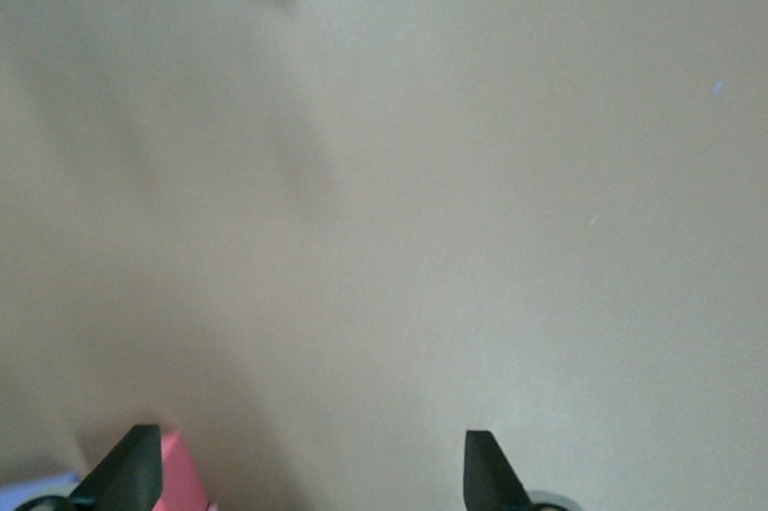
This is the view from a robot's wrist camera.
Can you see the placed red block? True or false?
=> True
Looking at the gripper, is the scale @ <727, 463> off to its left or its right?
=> No scale visible
